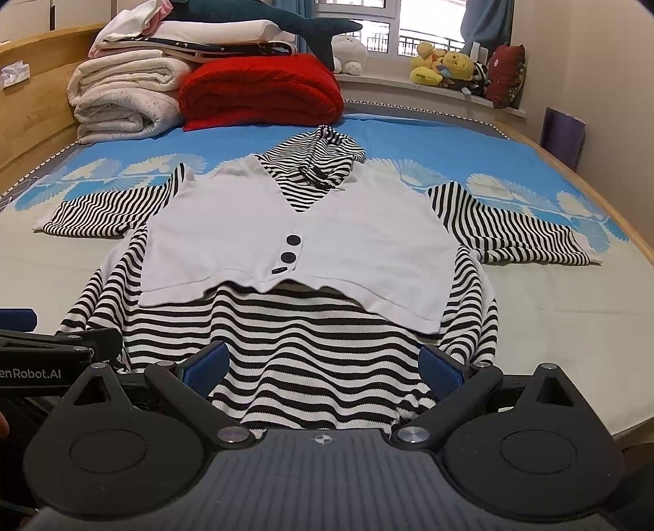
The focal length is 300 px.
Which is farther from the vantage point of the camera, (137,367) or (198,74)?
(198,74)

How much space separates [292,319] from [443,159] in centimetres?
71.1

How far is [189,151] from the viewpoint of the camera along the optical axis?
2.529ft

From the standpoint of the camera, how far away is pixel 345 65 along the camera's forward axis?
1.28 meters

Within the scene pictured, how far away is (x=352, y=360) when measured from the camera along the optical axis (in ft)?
0.91

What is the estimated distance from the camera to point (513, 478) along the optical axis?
39 millimetres

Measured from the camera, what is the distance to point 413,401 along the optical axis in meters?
0.24

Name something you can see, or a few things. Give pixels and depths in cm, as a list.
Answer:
- purple bag (562, 135): 100.9 cm

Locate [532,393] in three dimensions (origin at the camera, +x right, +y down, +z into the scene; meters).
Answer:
(0.056, 0.032, 0.064)

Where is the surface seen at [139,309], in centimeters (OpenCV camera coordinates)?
(-22.5, 4.2, 31.9)

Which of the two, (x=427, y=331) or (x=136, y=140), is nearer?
(x=427, y=331)

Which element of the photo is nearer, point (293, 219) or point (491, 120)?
point (293, 219)

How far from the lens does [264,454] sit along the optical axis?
0.05m

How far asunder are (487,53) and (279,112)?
152.9 centimetres

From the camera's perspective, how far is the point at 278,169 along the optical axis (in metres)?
0.60

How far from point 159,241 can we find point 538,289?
59.5 centimetres

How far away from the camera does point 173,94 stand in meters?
0.91

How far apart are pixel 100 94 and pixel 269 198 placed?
1033 mm
